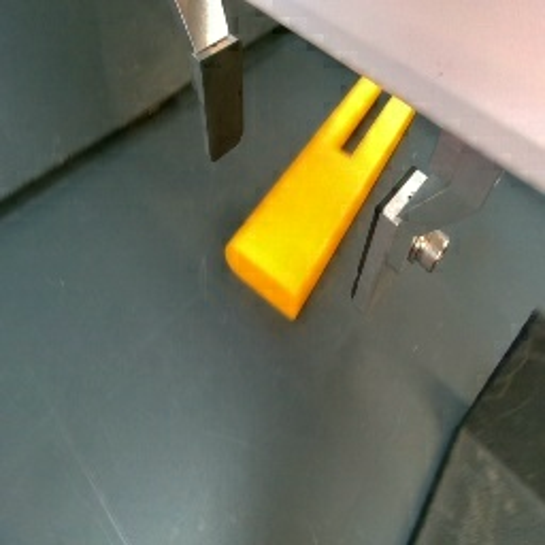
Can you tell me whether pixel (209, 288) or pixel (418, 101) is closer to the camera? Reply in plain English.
pixel (418, 101)
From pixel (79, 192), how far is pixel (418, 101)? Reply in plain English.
It comes to 17.4 centimetres.
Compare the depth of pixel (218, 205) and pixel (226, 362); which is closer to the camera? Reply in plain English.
Pixel (226, 362), it seems.
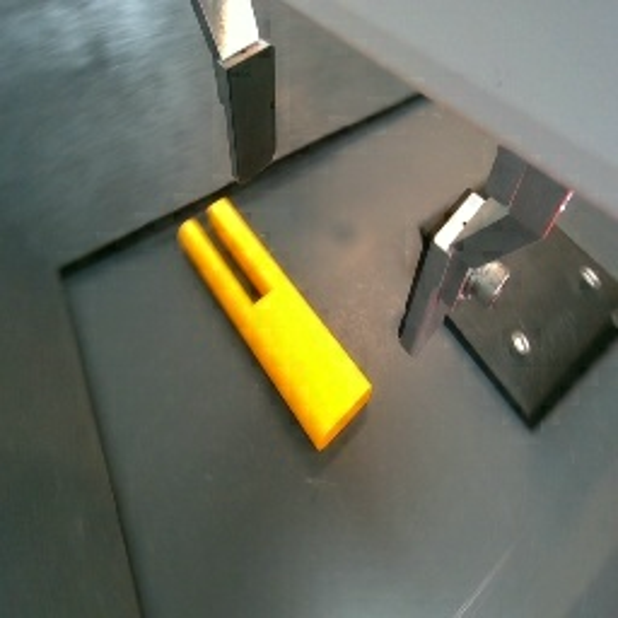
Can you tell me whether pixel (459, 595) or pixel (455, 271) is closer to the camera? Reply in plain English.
pixel (455, 271)
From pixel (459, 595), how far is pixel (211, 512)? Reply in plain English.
It comes to 12.3 centimetres.
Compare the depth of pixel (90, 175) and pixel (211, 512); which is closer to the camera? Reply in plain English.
Pixel (211, 512), it seems.
